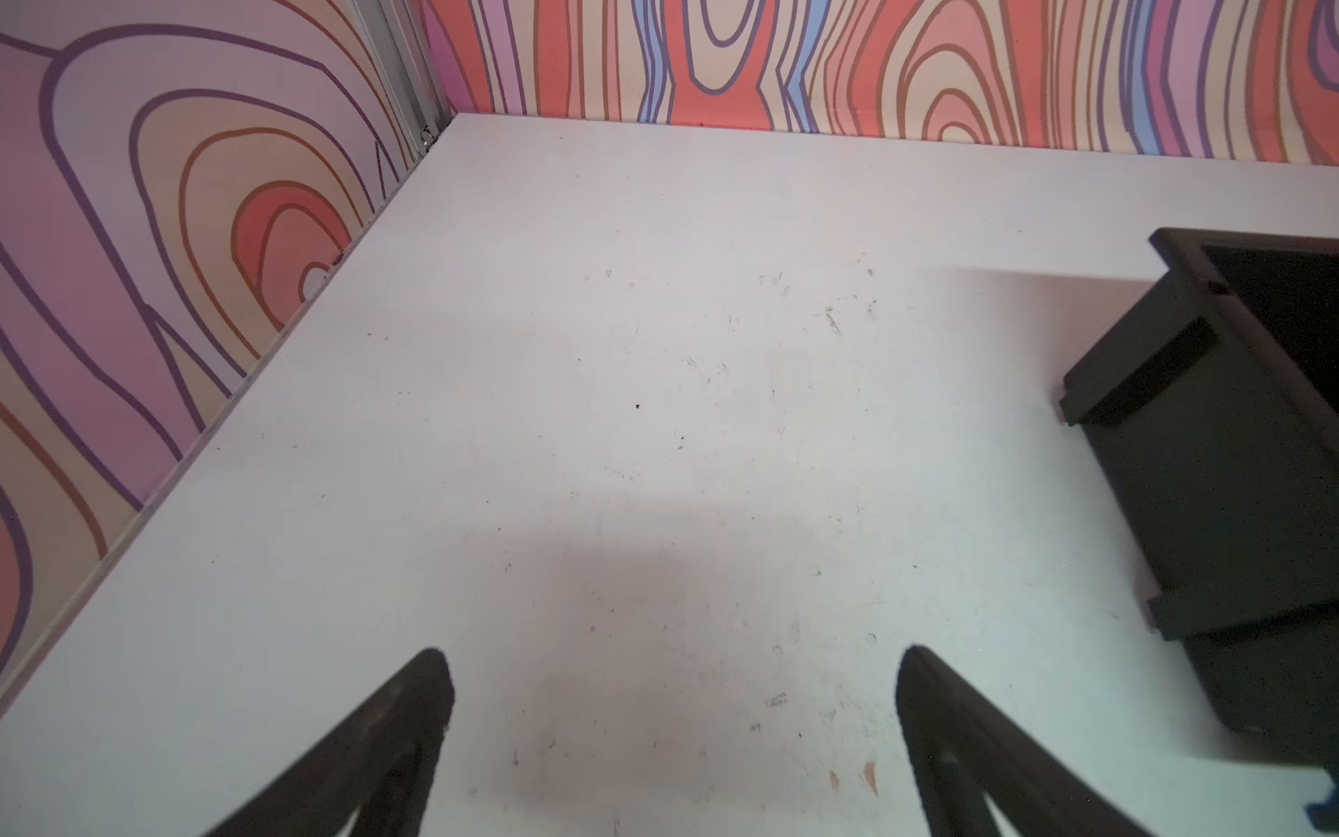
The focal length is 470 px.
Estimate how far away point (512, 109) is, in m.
0.436
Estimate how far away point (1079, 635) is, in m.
0.179
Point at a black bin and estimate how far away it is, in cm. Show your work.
Position in the image: (1201, 396)
Endpoints: (1199, 231), (1199, 678)
Span in the image = 678 - 231 = 447 px
Physical span ≈ 16.0 cm
Distance from the camera = focal length * physical span / span in the image = 470 * 16.0 / 447 = 16.8 cm
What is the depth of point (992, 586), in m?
0.189
